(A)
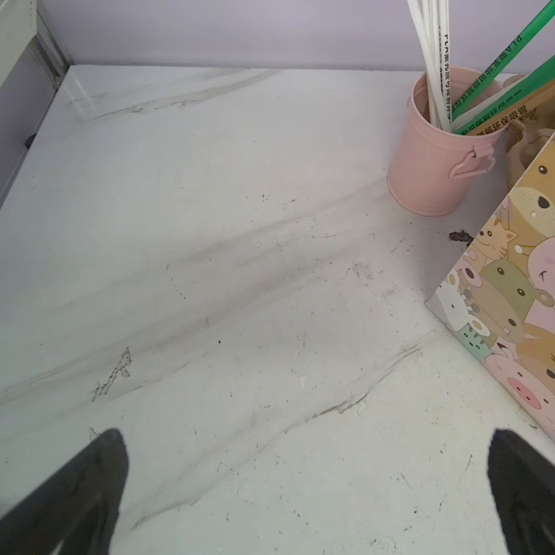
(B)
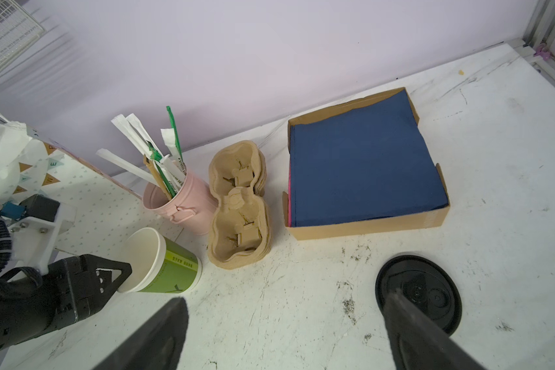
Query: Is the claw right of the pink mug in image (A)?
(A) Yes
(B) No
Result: B
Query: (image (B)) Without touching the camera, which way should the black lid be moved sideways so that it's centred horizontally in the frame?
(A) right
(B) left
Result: B
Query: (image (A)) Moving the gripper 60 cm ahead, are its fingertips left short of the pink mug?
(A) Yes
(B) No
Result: B
